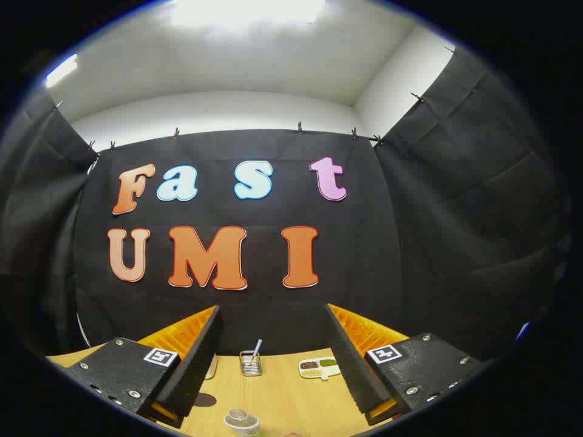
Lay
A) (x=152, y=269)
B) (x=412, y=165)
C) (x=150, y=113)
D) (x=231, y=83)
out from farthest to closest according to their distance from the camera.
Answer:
(x=231, y=83)
(x=150, y=113)
(x=412, y=165)
(x=152, y=269)

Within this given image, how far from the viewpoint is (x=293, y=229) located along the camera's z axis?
0.846 m

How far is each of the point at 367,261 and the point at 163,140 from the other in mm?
1430

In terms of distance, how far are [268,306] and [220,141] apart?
1012mm

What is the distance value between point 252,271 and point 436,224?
831 mm

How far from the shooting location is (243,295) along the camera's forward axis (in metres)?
0.716

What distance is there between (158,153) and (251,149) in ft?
1.917

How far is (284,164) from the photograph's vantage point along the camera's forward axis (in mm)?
987

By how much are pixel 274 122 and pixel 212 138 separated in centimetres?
83.0

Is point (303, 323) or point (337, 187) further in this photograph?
point (337, 187)

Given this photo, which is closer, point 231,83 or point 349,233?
point 349,233

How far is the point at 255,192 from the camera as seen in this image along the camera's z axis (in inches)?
35.21

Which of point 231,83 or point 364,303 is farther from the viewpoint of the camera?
point 231,83

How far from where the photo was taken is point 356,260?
84.1cm

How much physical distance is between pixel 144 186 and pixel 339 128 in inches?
70.73

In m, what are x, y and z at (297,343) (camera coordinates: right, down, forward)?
(0.039, 0.592, 0.675)

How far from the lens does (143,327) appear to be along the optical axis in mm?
588

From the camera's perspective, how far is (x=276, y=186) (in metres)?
0.921

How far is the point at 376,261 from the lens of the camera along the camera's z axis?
0.836m

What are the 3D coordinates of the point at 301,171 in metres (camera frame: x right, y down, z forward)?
(0.054, -0.272, 0.981)

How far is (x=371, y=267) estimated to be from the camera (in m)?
0.824

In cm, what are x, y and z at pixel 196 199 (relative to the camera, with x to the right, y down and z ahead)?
(-43.7, -10.6, 84.6)

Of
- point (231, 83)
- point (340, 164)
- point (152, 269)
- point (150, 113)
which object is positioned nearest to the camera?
point (152, 269)
